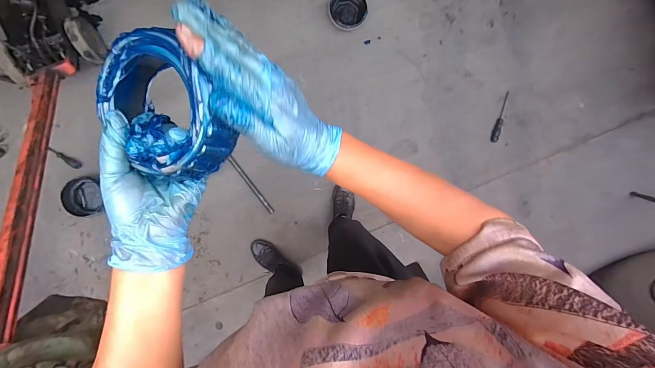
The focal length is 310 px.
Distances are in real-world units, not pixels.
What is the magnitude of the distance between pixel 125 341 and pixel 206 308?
3.852ft

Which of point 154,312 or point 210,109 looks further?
point 154,312

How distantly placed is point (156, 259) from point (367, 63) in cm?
127.8

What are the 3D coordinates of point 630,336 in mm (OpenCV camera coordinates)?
(199, 101, 203)

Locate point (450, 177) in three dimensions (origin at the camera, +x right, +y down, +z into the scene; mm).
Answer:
(563, -32, 1415)

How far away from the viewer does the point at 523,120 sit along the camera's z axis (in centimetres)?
140.6

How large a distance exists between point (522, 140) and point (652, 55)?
2.058 ft

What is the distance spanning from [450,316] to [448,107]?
134.9 cm

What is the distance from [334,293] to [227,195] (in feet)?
3.570

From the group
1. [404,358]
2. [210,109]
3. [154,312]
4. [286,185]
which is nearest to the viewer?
[404,358]

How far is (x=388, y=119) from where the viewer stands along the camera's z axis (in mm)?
1374

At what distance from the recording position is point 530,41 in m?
1.408

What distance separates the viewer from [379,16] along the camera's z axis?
135.1 cm

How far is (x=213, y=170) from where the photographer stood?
0.974 feet

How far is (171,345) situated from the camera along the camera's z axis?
0.313m

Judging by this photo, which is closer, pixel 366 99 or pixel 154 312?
pixel 154 312

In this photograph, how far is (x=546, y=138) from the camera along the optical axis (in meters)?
1.382

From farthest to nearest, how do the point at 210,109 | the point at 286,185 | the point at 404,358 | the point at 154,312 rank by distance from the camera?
the point at 286,185 → the point at 154,312 → the point at 210,109 → the point at 404,358

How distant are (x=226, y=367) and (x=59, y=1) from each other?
4.908 ft

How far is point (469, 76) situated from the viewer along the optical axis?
144.3 cm

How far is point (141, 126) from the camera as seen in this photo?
0.953 ft

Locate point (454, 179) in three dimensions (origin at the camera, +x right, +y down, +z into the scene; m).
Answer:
(0.585, -0.023, 1.416)

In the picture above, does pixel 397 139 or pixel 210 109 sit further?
pixel 397 139
